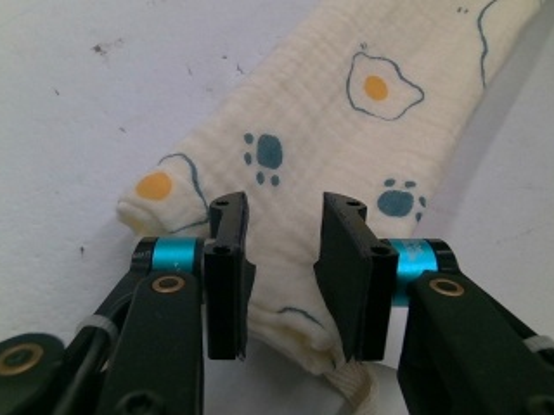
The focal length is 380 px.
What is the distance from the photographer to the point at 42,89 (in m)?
0.14

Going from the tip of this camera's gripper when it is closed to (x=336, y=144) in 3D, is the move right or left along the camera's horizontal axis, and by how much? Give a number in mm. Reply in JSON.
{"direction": "right", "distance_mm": 20}

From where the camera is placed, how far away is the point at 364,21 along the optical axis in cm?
16.5

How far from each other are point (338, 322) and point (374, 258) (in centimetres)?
2.2

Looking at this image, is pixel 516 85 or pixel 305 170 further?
pixel 516 85

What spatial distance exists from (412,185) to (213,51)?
0.10 m

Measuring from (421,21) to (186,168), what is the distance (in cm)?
13.5

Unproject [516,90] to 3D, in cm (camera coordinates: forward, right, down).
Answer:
(17.6, 10.7, -5.2)

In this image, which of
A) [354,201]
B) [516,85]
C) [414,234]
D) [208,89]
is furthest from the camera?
[516,85]

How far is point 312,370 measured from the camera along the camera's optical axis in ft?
0.31

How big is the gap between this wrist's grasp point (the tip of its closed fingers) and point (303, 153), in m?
0.03

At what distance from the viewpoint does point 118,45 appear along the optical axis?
15.3 cm

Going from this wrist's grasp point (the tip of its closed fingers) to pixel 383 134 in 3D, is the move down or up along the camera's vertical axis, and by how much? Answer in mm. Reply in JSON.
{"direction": "up", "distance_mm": 35}

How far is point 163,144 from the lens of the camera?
0.444ft

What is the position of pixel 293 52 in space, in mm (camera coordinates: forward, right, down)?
(144, 6, -59)

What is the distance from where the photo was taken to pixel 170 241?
0.08 m

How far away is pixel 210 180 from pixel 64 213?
5.3 centimetres

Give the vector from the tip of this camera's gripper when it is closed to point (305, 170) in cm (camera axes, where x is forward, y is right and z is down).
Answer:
(0.9, 0.8, -2.0)

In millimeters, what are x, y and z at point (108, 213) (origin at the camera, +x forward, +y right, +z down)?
(120, -56, 2)

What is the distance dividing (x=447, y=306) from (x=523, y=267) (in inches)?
3.49

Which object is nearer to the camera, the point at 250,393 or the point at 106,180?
the point at 250,393

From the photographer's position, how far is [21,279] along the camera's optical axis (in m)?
0.11

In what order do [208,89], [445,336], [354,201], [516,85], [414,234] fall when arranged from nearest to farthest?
1. [445,336]
2. [354,201]
3. [414,234]
4. [208,89]
5. [516,85]

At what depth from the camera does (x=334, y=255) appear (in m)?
0.09

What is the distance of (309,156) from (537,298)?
3.54 inches

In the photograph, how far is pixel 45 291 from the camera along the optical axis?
4.19 inches

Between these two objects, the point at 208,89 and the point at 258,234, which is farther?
the point at 208,89
